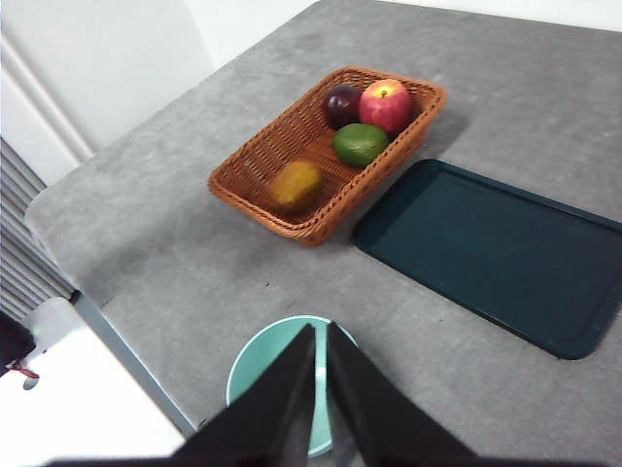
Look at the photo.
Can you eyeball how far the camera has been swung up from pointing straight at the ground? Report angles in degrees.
43

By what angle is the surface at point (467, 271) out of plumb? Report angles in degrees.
89

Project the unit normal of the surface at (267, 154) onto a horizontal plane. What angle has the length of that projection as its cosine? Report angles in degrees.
17

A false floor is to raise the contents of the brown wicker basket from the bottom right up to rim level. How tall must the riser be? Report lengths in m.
0.05

